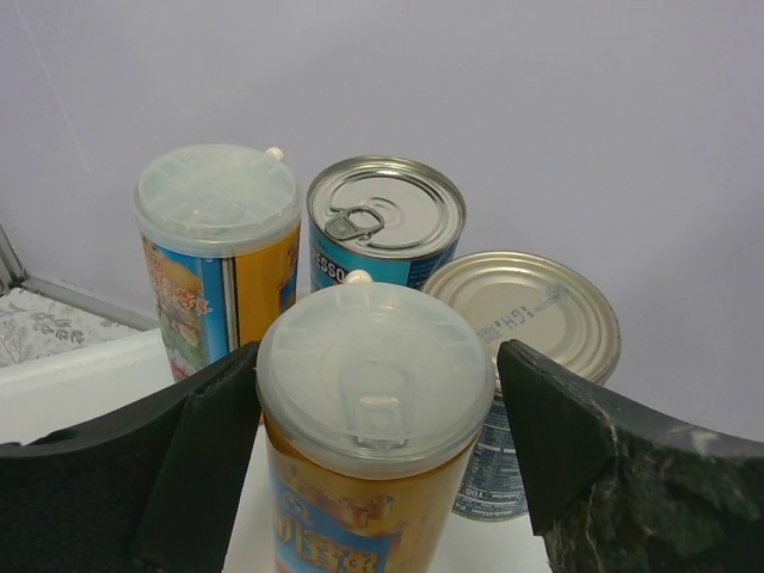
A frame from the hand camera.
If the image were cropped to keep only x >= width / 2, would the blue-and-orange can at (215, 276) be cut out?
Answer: yes
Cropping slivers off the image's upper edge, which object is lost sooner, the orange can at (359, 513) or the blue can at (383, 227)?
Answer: the blue can
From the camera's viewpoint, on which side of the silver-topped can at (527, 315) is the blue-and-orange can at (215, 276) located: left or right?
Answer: left
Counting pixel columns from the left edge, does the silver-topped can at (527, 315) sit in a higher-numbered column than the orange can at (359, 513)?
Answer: yes
